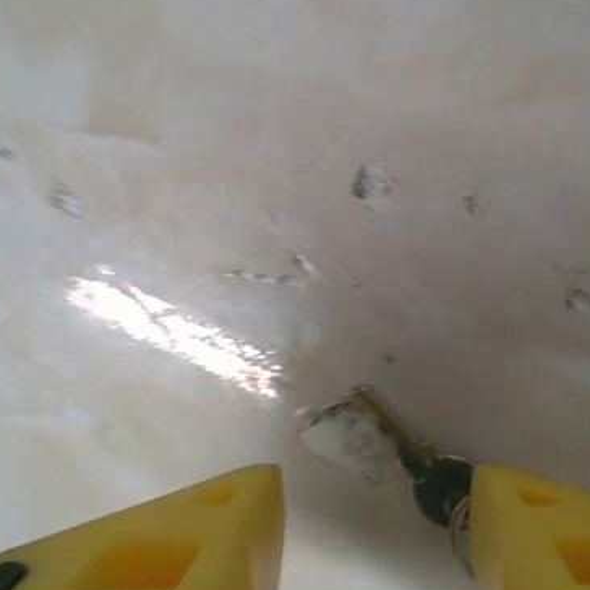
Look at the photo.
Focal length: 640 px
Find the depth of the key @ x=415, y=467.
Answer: around 108 mm
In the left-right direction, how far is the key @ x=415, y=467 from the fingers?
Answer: right: 6 mm
